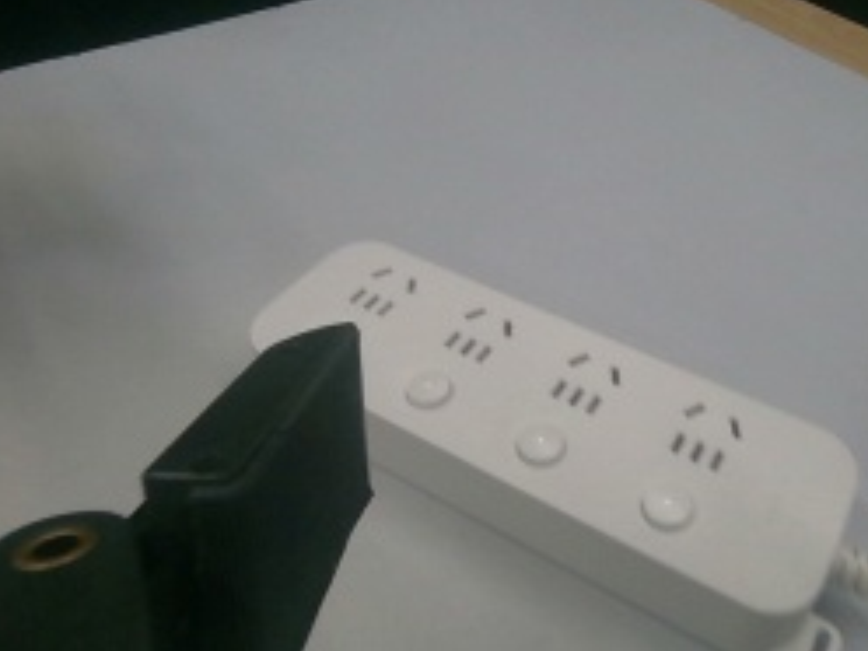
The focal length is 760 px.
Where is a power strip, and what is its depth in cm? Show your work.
Pixel: (666, 484)
Edges: (258, 322), (831, 565)
Apparent size = sqrt((831 - 258)^2 + (565 - 322)^2) = 622 px
Real size: about 20.0 cm
Depth = focal length * real size / apparent size = 760 * 20.0 / 622 = 24.4 cm
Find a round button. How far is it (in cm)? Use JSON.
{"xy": [540, 439], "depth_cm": 23.4}
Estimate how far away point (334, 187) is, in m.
0.376
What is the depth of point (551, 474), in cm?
22.7
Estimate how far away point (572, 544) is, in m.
0.227
